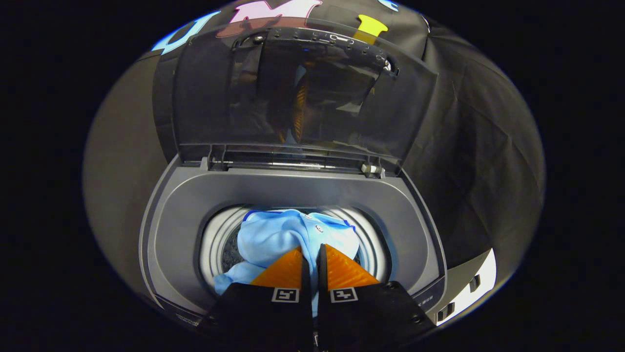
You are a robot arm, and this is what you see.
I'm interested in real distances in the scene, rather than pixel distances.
How distant is the spot at (x=444, y=135) from the spot at (x=276, y=266)? No need to be exact. Write numbers in words.
=> Seventy-seven centimetres.
Is the camera closer to the spot at (x=301, y=285) than to the spot at (x=447, y=149)? Reply YES or NO.
=> YES.
Need the farther of the spot at (x=296, y=269) and the spot at (x=343, y=135) from the camera.
=> The spot at (x=343, y=135).
What is the direct line distance between the spot at (x=301, y=285) and the spot at (x=179, y=169)? No need to be exact. Write numbers in words.
=> Twenty-four centimetres.
How far does the spot at (x=276, y=266) lie from the point of view of this shot? No need to be exact. Write numbers in words.
=> Ten centimetres.
When you look at this photo, can you tell me which of the two, the spot at (x=179, y=169) or the spot at (x=444, y=135), is positioned farther away from the camera that took it?
=> The spot at (x=444, y=135).
